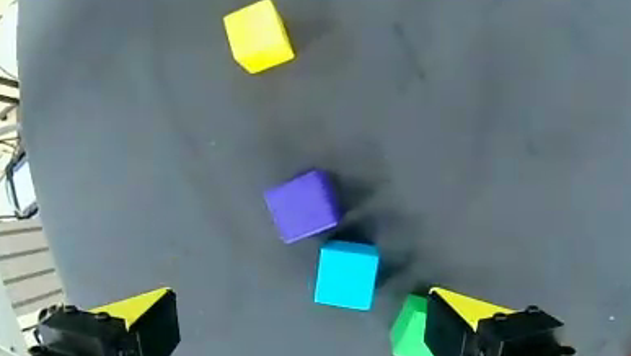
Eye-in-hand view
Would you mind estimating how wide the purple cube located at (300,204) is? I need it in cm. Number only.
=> 3
